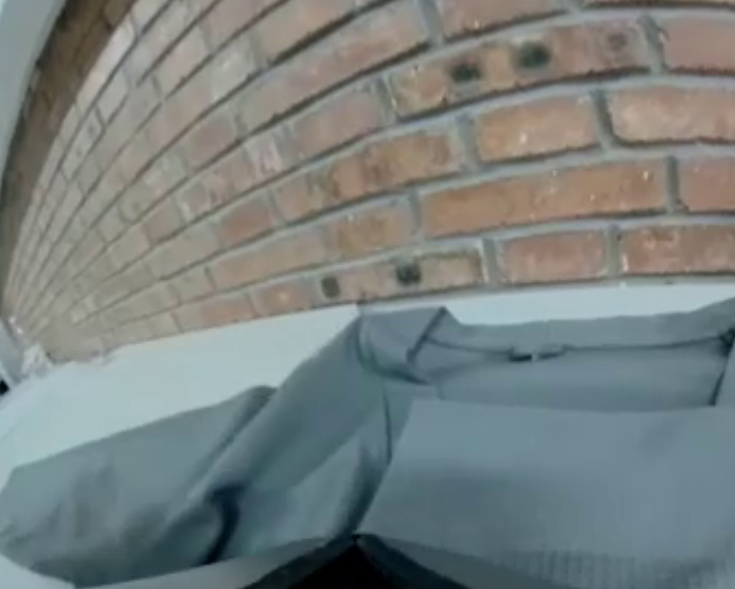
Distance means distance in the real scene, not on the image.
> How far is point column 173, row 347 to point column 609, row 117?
Point column 173, row 347 and point column 609, row 117 sit about 71.1 cm from each other.
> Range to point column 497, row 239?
Measured from the camera, point column 497, row 239 is 33.0 cm away.
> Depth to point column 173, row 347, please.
Point column 173, row 347 is at a depth of 57.8 cm.
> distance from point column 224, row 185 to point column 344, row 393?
The real-world distance between point column 224, row 185 and point column 344, row 393 is approximately 36.3 cm.
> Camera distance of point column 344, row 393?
In this image, the depth of point column 344, row 393 is roughly 22.7 cm.
